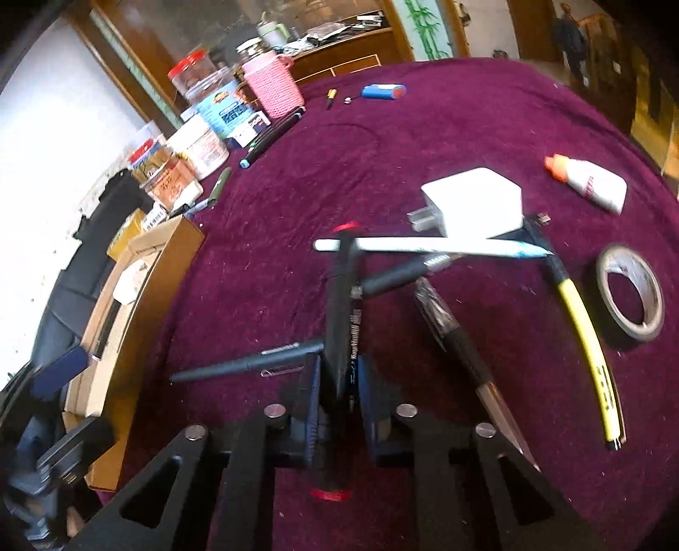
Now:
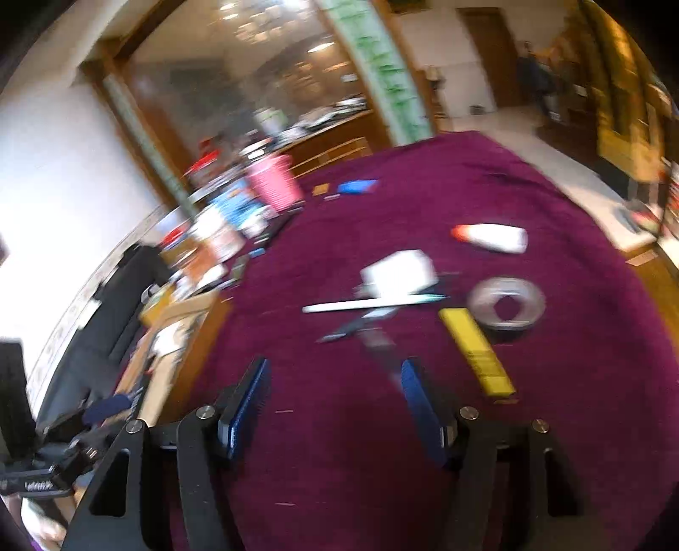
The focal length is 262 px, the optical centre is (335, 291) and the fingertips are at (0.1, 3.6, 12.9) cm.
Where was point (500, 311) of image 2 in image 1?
[616, 301]
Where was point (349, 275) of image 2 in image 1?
[378, 194]
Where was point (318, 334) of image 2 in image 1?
[328, 286]
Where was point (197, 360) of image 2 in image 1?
[152, 313]
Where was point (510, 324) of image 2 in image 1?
[635, 328]
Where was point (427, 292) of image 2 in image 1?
[522, 239]
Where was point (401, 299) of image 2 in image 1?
[477, 244]
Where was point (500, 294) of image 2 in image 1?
[618, 272]
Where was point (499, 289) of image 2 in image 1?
[616, 263]
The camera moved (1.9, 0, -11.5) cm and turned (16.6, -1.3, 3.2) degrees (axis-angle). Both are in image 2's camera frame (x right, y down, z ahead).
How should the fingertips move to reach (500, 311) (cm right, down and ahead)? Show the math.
In image 1: (616, 301)
Lens distortion: too large to triangulate
Estimated depth ≈ 18.4 cm
Right of the camera ≈ 13.6 cm
Down from the camera ≈ 1.6 cm
Offset = (right, down, depth) - fingertips = (13.6, 1.6, 18.4) - (0.1, 3.6, 12.9) = (13.5, -2.0, 5.5) cm
Between the fingers? no
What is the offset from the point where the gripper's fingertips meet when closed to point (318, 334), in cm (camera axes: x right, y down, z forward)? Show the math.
In image 1: (328, 286)
Lens distortion: small
Corrected for the turn = (328, 286) rotated by (-16.6, 1.3, -3.2) degrees = (336, 364)
Disparity in y = 364 - 334 = 30 px
Pixels from centre = 364 - 291 = 73 px
Depth = (focal length * move down - pixels from centre * move ahead) / disparity = (262 * 0 - 73 * (-11.5)) / 30 = (0 - (-839.5)) / 30 = 839.5 / 30 = 28.0 cm
Right of the camera = (x - centre x) * depth / focal length = (318 - 335) * 28.0 / 262 = -1.8 cm
Down from the camera = (y - centre y) * depth / focal length = (334 - 291) * 28.0 / 262 = 4.6 cm
Offset = (right, down, depth) - fingertips = (-1.8, 4.6, 28.0) - (0.1, 3.6, 12.9) = (-1.9, 1.0, 15.1) cm
Between the fingers? no
